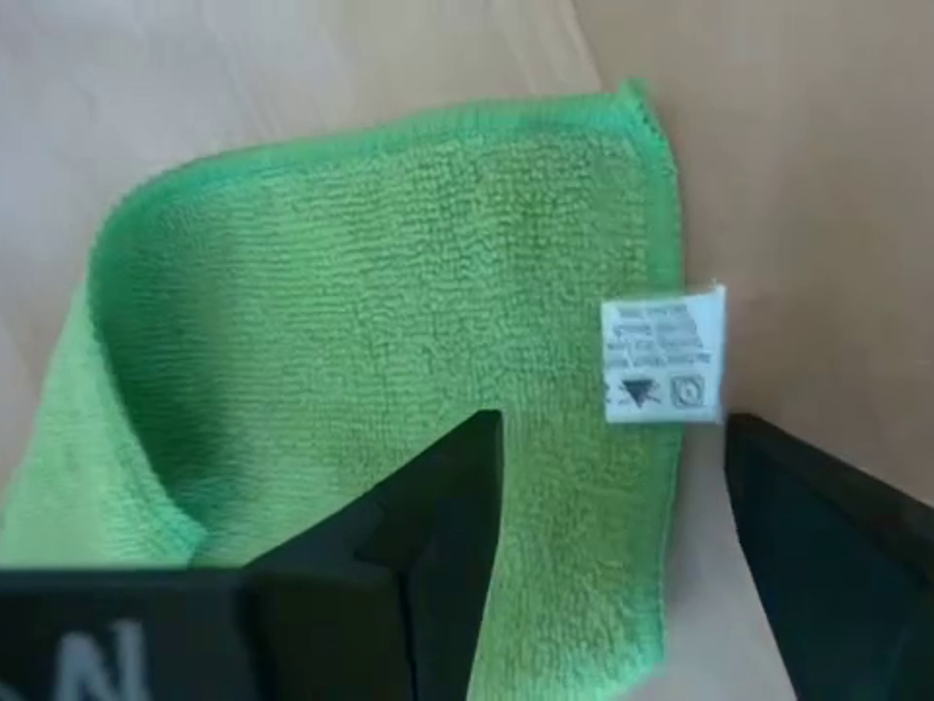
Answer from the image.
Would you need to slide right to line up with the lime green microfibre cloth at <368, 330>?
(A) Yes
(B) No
(B) No

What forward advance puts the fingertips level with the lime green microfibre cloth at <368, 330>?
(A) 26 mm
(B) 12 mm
(A) 26 mm

